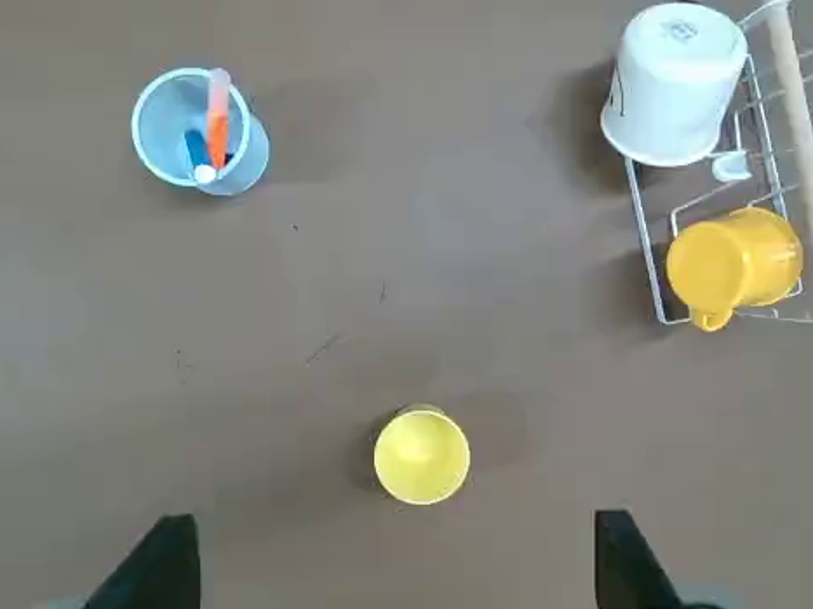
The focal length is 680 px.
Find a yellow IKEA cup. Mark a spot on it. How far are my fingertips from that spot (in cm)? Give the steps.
Where the fingertips would meet: at (402, 515), depth ≈ 15.6 cm
Yellow IKEA cup: at (737, 260), depth ≈ 45.8 cm
Forward = object depth - fingertip depth = 45.8 - 15.6 = 30.2 cm
Right of the fingertips ≈ 21.2 cm
Down from the fingertips ≈ -6.8 cm
Distance = sqrt(forward^2 + right^2 + down^2) = sqrt(30.2^2 + 21.2^2 + (-6.8)^2) = 37.5 cm
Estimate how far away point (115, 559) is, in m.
0.615
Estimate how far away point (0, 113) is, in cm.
60.6
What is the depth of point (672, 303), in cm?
61.7
